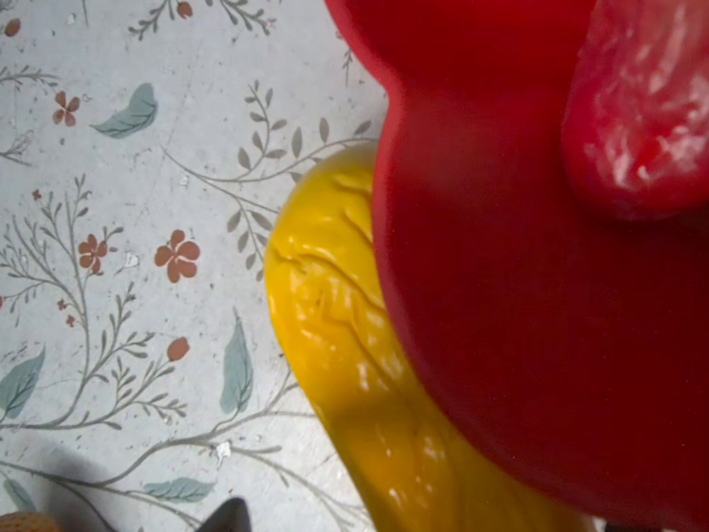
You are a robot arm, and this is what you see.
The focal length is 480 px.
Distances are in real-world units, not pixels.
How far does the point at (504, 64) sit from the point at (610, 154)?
32 mm
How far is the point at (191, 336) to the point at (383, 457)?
94 mm
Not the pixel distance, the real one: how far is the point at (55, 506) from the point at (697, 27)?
241 mm
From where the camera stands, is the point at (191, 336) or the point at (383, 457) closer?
the point at (383, 457)
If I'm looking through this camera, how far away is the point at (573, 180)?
100 mm
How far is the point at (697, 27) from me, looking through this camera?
73 mm
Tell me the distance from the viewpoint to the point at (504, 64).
105 mm
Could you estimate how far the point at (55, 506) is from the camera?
198 mm
